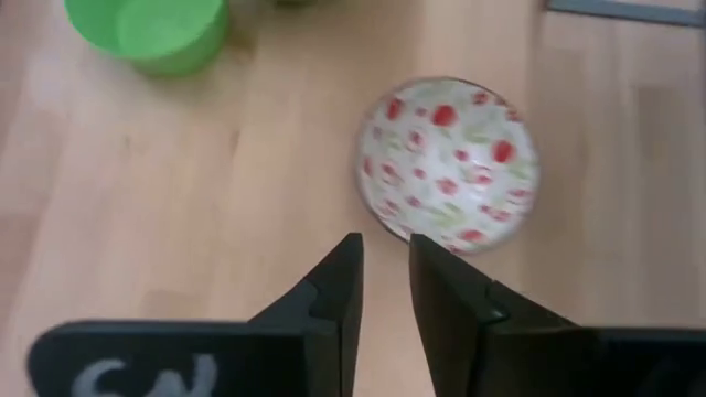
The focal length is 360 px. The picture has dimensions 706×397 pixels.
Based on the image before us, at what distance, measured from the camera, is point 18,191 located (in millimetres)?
281

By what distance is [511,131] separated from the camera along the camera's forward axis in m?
0.247

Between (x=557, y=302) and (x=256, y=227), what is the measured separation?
24.1 centimetres

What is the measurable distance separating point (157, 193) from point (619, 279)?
37.1 centimetres

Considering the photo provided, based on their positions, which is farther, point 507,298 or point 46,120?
point 46,120

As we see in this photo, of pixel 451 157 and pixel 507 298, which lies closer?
pixel 507 298

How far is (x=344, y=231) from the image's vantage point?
281mm

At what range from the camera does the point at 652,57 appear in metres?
0.315

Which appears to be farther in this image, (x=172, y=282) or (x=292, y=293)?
(x=172, y=282)

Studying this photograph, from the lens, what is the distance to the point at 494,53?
31.1 centimetres

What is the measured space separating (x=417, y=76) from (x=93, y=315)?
1.042 feet

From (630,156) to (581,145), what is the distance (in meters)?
0.042

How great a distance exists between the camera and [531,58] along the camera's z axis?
1.020ft

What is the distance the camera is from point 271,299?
0.885 feet

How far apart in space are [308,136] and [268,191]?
56mm

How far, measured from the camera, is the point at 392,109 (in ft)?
0.822

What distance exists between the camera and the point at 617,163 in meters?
0.296

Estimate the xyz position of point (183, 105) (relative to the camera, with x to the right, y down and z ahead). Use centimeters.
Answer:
(-14.0, -7.8, 29.7)

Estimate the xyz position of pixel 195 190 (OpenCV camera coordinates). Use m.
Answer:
(-0.124, -0.006, 0.283)

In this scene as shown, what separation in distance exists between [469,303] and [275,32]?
308mm

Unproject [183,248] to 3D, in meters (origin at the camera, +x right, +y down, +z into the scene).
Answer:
(-0.130, 0.039, 0.275)
